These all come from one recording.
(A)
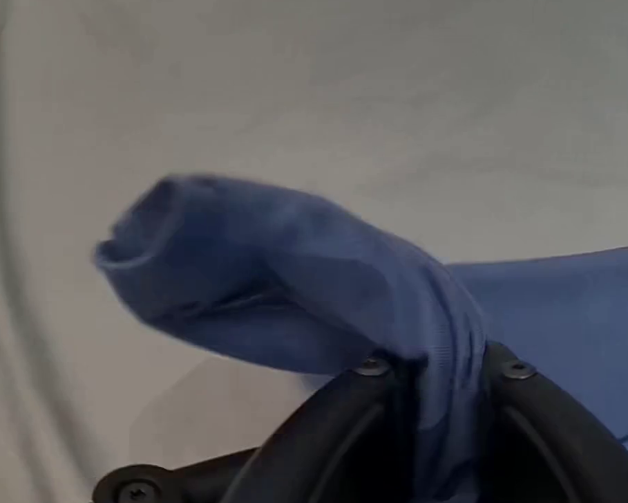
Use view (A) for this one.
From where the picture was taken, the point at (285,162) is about 24.6 cm away.
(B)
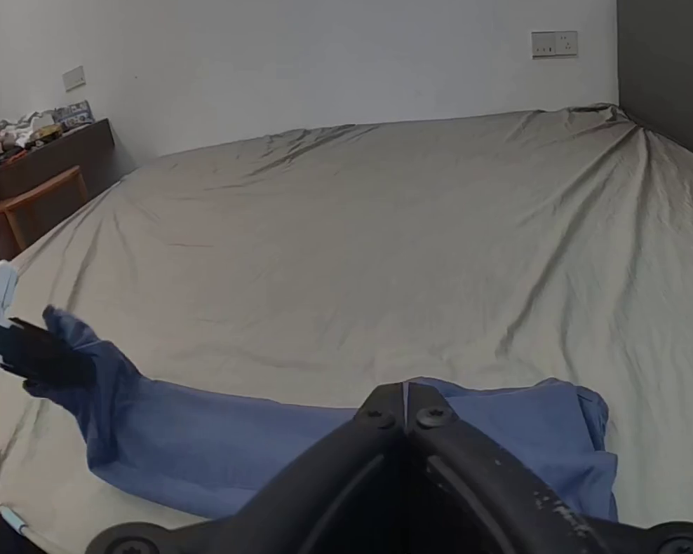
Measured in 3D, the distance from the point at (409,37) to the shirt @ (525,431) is 134.2 cm.
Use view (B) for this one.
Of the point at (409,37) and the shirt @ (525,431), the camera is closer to the shirt @ (525,431).
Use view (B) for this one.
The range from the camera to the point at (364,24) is 121.8 cm.
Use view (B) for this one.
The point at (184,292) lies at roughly 66.0 cm from the camera.
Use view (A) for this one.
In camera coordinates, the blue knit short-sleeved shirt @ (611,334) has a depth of 17.5 cm.
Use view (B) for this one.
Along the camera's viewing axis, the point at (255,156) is 131.5 cm out.
